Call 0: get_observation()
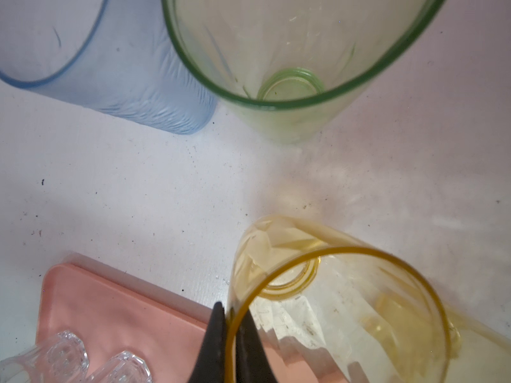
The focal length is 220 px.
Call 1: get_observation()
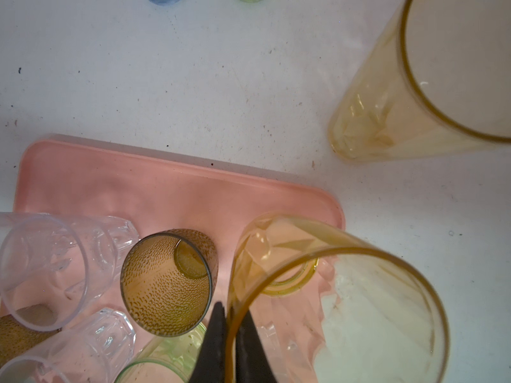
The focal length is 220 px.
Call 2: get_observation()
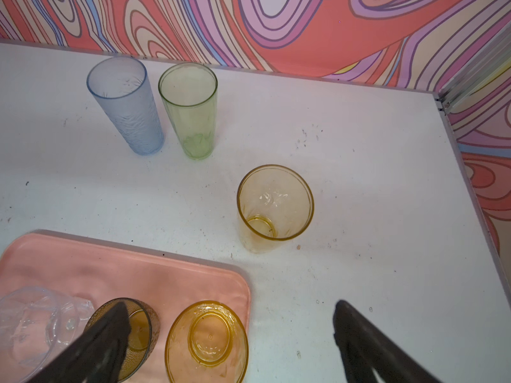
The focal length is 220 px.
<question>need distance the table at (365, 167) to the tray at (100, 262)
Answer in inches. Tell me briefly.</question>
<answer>Close to 19.4 in.</answer>
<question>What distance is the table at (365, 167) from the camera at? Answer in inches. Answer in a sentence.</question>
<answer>That's 17.6 in.</answer>
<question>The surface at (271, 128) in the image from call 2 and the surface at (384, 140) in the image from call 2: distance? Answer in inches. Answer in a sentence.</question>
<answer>It's about 9.2 in.</answer>
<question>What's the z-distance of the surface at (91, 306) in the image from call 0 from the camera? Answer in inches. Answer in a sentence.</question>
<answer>The camera is 9.4 in from the surface at (91, 306) in the image from call 0.</answer>
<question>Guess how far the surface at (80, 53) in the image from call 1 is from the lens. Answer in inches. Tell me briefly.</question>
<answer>Depth: 9.5 in.</answer>
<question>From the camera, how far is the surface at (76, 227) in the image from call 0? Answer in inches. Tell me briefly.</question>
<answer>Around 9.4 in.</answer>
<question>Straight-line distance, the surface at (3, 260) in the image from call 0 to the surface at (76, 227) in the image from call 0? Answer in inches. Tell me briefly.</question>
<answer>About 5.9 in, straight-line.</answer>
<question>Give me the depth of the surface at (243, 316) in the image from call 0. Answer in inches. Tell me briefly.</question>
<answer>Depth: 3.2 in.</answer>
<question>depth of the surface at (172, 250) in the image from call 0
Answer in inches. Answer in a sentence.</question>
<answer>Its depth is about 8.7 in.</answer>
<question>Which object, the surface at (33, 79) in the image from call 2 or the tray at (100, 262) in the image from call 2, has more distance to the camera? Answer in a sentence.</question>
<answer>I think the surface at (33, 79) in the image from call 2.</answer>
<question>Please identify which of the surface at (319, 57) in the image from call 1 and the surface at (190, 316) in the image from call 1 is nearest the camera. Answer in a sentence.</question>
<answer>It's the surface at (190, 316) in the image from call 1.</answer>
